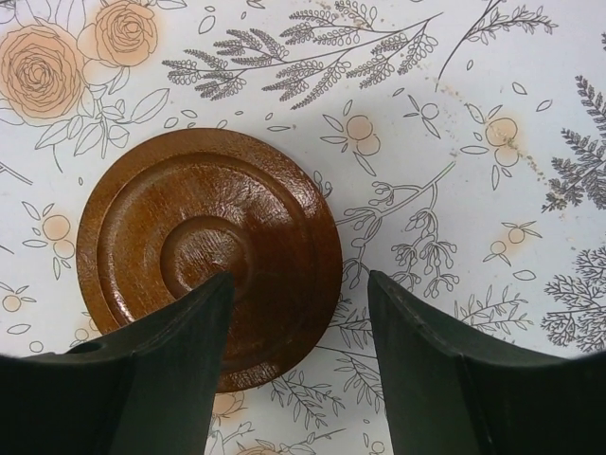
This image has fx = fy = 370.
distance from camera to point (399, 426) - 10cm
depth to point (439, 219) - 16cm
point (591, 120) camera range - 15cm
